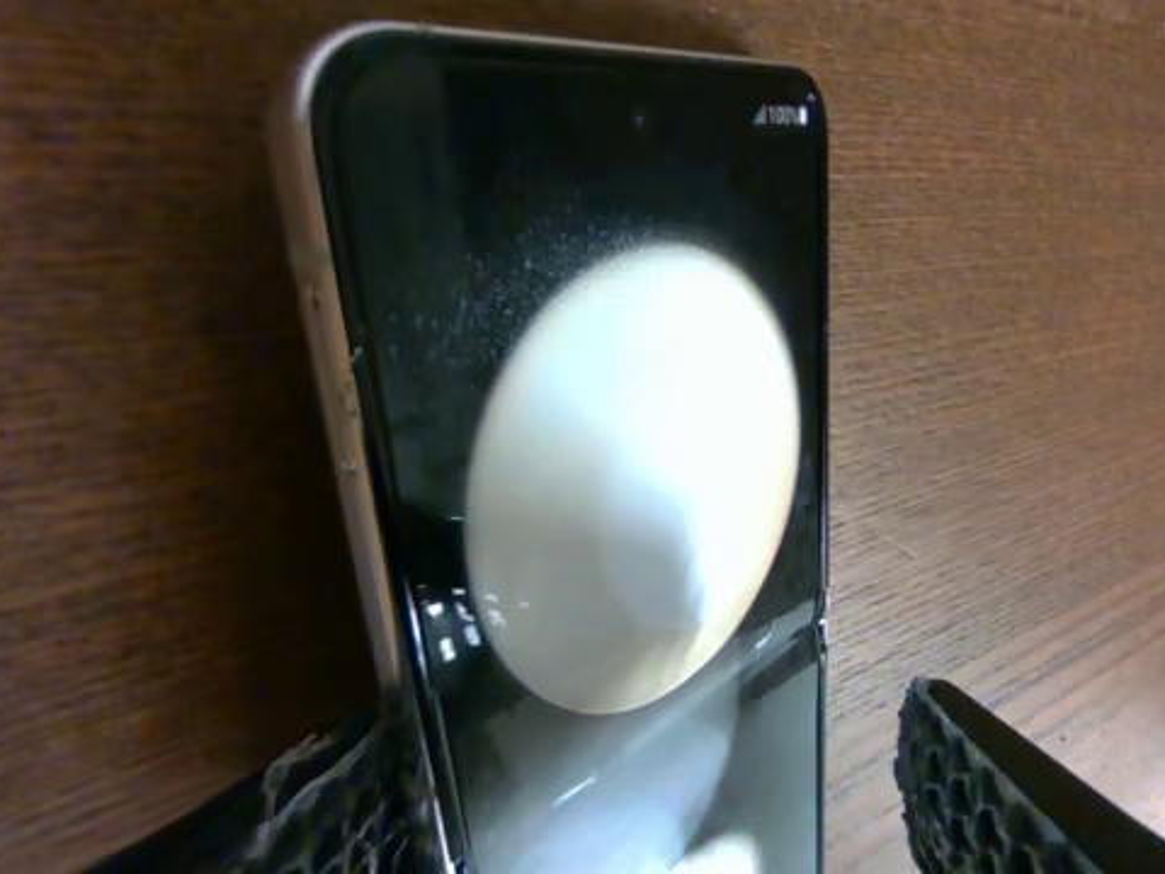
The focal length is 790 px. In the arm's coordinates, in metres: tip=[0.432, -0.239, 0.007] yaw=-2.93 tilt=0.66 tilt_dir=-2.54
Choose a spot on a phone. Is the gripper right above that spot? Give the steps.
Phone: pixel (515, 168)
Going straight down, the gripper lands at: (652, 696)
Error right in the picture ≈ -0.017 m
Error up in the picture ≈ 0.063 m
Picture right, in the arm's axes = (cos(yaw), sin(yaw)) = (cos(-2.93), sin(-2.93)) = (-0.978, -0.210)
Picture up, in the arm's axes = (-sin(yaw), cos(yaw)) = (0.210, -0.978)
Move = error right * picture right + error up * picture up = -0.017 * (-0.978, -0.210) + 0.063 * (0.210, -0.978) = (0.030, -0.058) m
Target = tip + move = (0.432, -0.239) + (0.030, -0.058) = (0.462, -0.297) m
Distance to move = sqrt(0.030^2 + (-0.058)^2) = 0.065 m
Lined up (within 0.02 m)? 0.065 >= 0.02, so no
